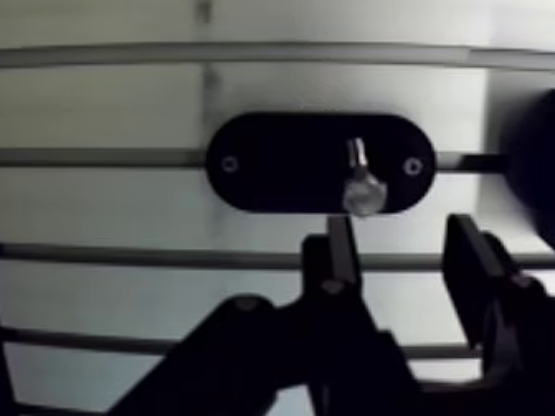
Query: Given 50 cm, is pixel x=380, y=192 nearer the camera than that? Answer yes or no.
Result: yes
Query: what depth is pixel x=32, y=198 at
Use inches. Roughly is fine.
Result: 12 in
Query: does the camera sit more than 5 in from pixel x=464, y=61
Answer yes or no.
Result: yes
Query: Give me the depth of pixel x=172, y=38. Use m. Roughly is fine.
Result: 0.28 m
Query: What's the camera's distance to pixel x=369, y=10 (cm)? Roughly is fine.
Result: 27 cm
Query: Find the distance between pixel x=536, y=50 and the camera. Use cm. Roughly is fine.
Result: 27 cm
